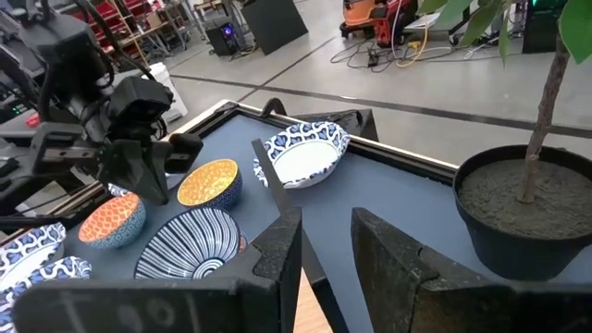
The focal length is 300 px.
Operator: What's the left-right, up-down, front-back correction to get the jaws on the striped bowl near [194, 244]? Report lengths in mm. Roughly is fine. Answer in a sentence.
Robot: The displacement from the fingertips to the striped bowl near [194, 244] in the end-effector frame is 137 mm to the left, 156 mm down and 207 mm forward.
